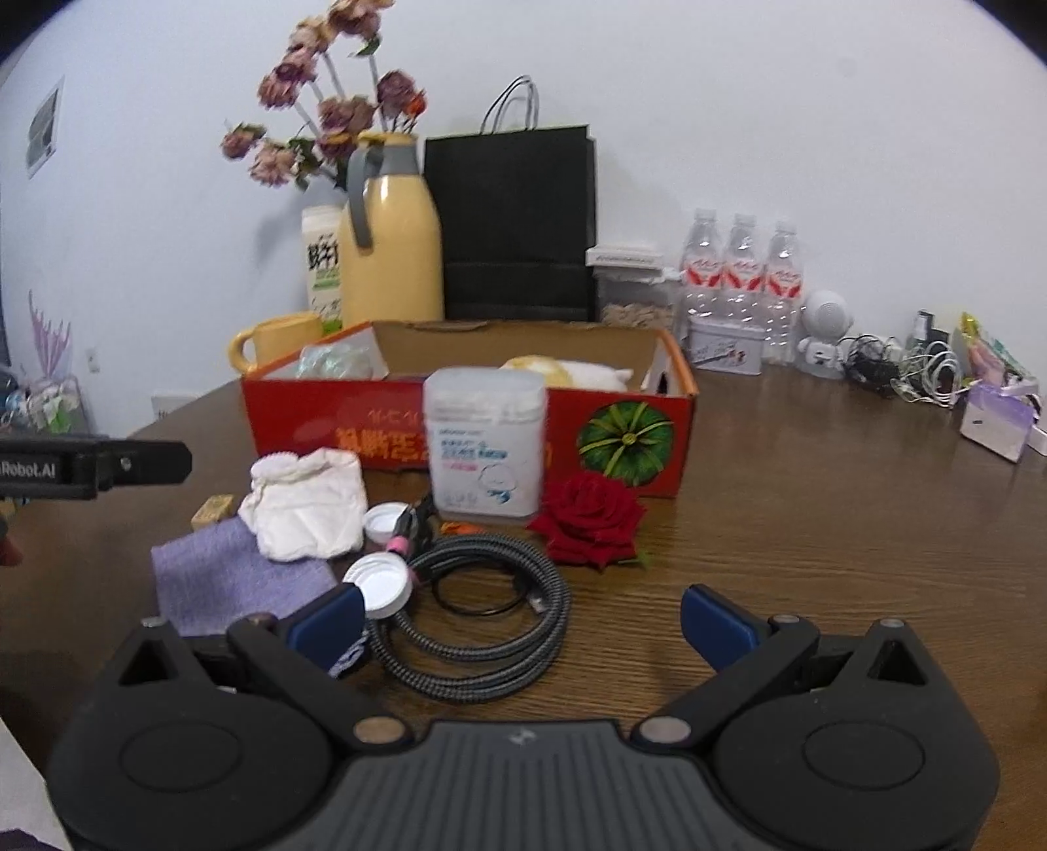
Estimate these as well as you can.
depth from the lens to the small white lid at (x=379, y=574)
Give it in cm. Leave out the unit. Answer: 19.8
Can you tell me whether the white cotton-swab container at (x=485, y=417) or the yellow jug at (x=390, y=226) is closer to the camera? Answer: white cotton-swab container
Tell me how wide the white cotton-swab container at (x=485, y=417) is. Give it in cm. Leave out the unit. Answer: 6.3
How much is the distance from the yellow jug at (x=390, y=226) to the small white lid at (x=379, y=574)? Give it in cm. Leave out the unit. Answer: 47.4
